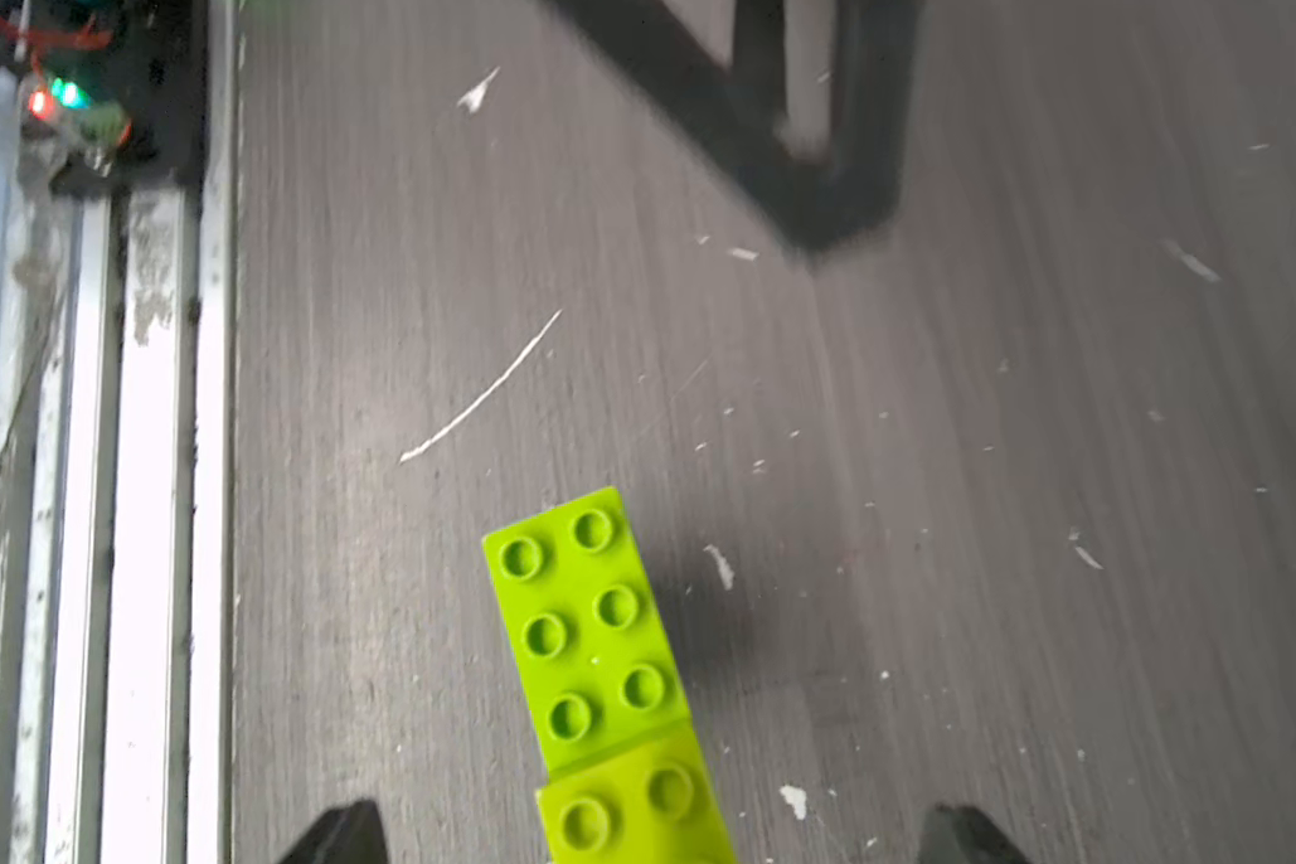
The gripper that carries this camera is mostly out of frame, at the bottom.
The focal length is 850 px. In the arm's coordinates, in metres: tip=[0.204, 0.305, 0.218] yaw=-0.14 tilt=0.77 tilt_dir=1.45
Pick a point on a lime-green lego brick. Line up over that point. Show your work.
Lime-green lego brick: pixel (632, 811)
Where the gripper would land: (683, 775)
Offset right in the picture ≈ -0.009 m
Offset up in the picture ≈ -0.005 m
Picture right, in the arm's axes = (cos(yaw), sin(yaw)) = (cos(-0.14), sin(-0.14)) = (0.990, -0.140)
Picture up, in the arm's axes = (-sin(yaw), cos(yaw)) = (0.140, 0.990)
Move = offset right × picture right + offset up × picture up = -0.009 × (0.990, -0.140) + (-0.005) × (0.140, 0.990) = (-0.010, -0.004) m
Target = tip + move = (0.204, 0.305) + (-0.010, -0.004) = (0.194, 0.301) m
Distance to move = √((-0.010)² + (-0.004)²) = 0.011 m
Lined up already (within 0.02 m)? 0.011 < 0.02, so yes
